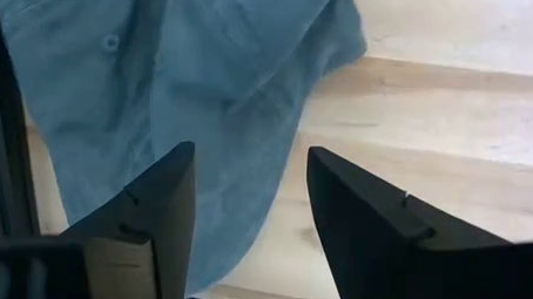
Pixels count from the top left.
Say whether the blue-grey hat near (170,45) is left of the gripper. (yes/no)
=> Yes.
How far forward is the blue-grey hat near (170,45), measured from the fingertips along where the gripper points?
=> Approximately 6 centimeters.
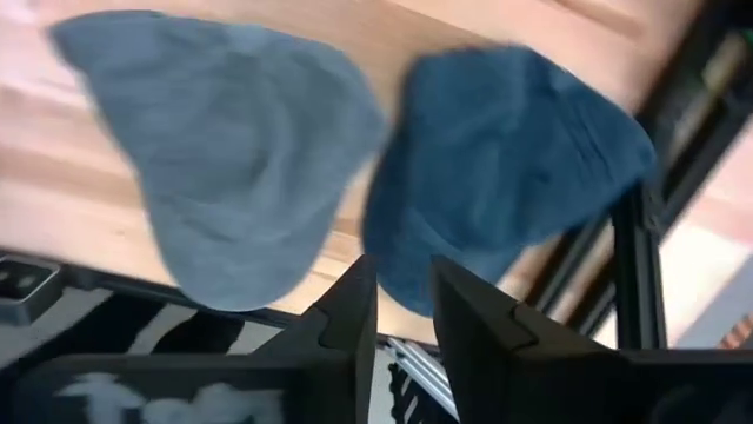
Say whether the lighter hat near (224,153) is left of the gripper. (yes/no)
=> Yes.
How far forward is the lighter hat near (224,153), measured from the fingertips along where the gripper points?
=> Approximately 16 centimeters.
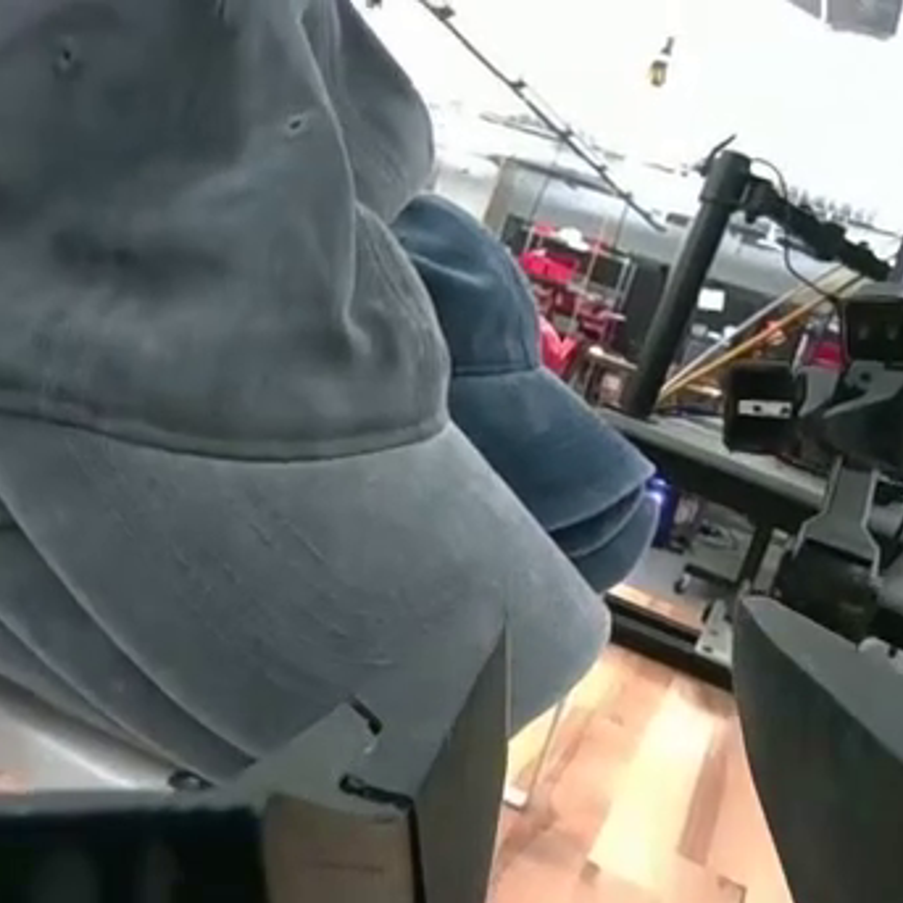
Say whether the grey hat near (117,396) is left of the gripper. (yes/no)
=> Yes.
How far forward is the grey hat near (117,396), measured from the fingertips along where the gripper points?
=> Approximately 8 centimeters.
